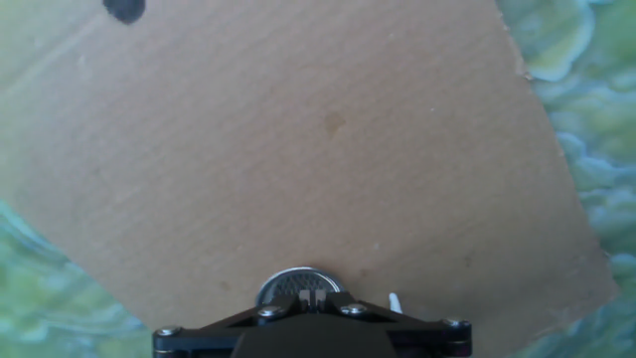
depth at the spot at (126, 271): 29.0 centimeters
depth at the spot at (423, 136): 26.4 centimeters
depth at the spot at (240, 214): 27.6 centimeters
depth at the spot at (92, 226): 27.3 centimeters
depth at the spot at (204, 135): 25.2 centimeters
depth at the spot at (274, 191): 27.1 centimeters
